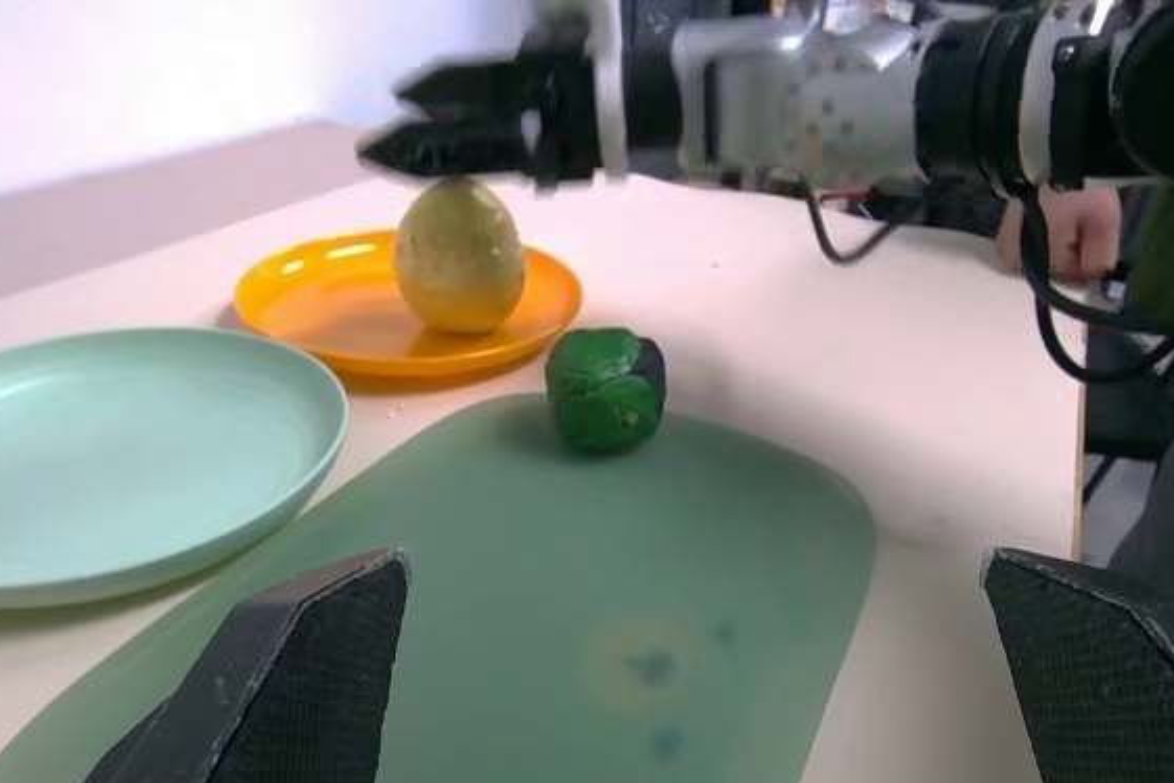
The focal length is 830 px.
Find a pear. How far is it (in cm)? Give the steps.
Location: (459, 256)
Opposite edges: (394, 255), (526, 255)
Size in pixels = 526 - 394 = 132 px
Real size ≈ 6.9 cm
Distance = focal length × real size / size in pixels = 830 × 6.9 / 132 = 43.4 cm
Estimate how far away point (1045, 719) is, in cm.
8.8
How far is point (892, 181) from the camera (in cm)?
32.4
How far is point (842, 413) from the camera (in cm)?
42.5
